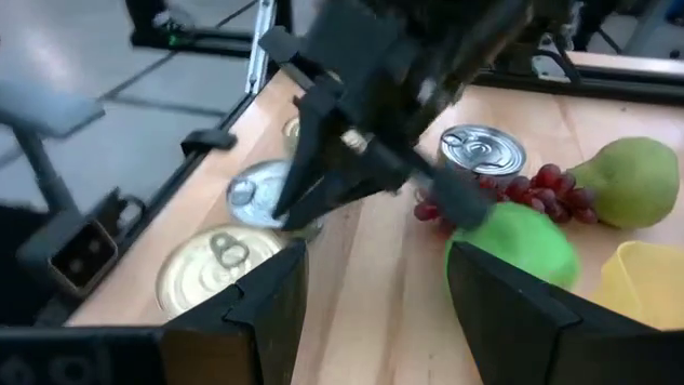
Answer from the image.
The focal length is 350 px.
In camera coordinates, the spot at column 401, row 151 has a depth of 19.8 cm.
The z-distance from the camera to the spot at column 490, row 45 is 19.4 cm.
The camera is separated from the spot at column 654, row 191 by 27.8 cm.
The z-distance from the camera to the spot at column 273, row 281 is 7.5 cm.
Out of the spot at column 265, row 314 and the spot at column 402, row 164, closest to the camera is the spot at column 265, row 314.
The spot at column 93, row 287 sits 26.1 cm from the camera.
